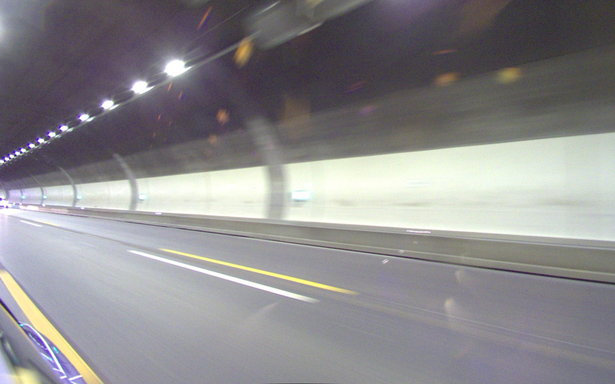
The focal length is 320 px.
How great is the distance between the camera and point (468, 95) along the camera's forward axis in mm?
10637

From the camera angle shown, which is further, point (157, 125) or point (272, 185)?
point (157, 125)

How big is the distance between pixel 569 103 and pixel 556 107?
0.31 metres

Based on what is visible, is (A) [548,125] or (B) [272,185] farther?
(B) [272,185]

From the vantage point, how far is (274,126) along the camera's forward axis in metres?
16.6

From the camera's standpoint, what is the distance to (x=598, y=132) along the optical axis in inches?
356

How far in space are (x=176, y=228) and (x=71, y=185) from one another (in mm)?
45378

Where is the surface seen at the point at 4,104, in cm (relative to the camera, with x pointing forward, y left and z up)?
(2483, 2315, 654)

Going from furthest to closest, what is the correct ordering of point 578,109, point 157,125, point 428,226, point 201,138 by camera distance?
1. point 157,125
2. point 201,138
3. point 578,109
4. point 428,226

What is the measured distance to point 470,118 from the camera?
35.9 ft

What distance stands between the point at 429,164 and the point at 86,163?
128 ft

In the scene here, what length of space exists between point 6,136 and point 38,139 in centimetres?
663

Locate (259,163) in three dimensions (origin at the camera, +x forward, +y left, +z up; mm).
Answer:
(18610, 2485, 1557)

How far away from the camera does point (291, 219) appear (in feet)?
31.7

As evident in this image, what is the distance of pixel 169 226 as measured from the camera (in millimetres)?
11113

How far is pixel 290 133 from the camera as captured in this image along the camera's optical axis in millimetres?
16264

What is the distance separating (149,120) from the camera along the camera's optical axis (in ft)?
74.7

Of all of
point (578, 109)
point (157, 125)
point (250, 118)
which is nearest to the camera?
point (578, 109)

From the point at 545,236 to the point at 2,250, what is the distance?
11.7 meters

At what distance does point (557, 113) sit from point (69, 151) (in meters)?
44.4

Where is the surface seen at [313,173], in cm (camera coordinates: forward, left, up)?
(1616, -53, 86)

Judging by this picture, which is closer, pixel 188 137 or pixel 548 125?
pixel 548 125

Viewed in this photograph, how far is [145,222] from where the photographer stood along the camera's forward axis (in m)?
12.4
